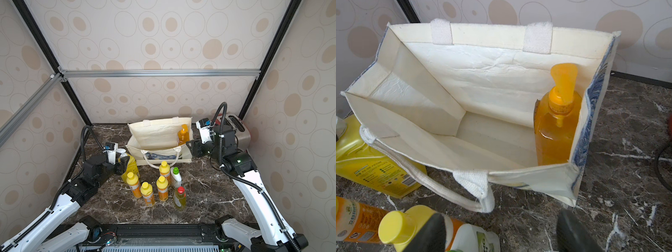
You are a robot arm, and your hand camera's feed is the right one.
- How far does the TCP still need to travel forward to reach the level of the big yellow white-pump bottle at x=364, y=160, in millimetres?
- 198 mm
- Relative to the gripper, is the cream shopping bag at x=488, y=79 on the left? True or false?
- true
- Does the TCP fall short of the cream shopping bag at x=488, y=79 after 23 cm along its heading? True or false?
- true
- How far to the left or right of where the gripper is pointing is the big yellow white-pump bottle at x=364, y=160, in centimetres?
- left by 23.5 cm
